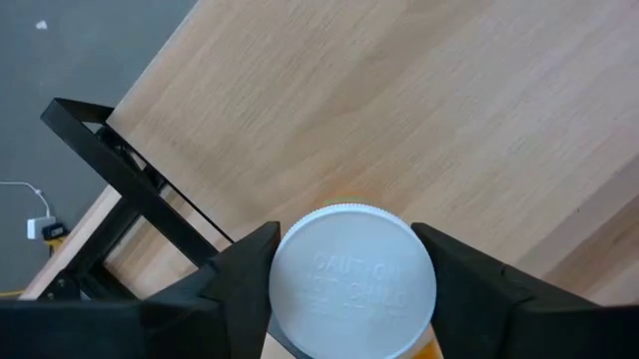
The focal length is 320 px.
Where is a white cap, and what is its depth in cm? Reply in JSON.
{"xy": [351, 290], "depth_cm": 8.7}
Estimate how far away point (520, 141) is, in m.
0.150
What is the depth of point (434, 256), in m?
0.087
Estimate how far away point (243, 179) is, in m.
0.160
